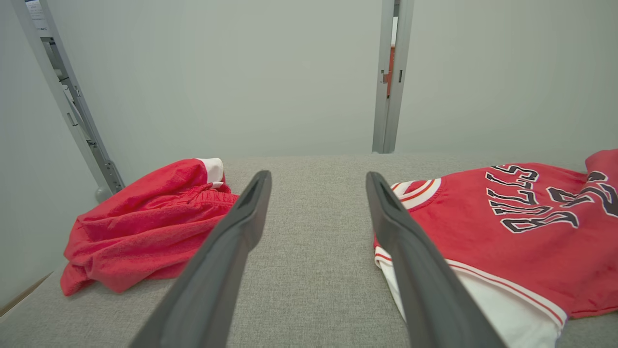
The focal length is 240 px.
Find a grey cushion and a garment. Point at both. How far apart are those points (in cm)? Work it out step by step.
Grey cushion: pixel (316, 300), depth ≈ 21.5 cm
Garment: pixel (136, 238), depth ≈ 22.2 cm
Difference in the image plane ≈ 18.2 cm
Depth difference = 22.2 − 21.5 = 0.7 cm
Distance = √(difference in the image plane² + depth difference²) = √(18.2² + 0.7²) = 18.2 cm
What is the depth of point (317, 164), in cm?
45.1
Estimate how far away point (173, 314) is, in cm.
5.2
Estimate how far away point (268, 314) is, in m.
0.21
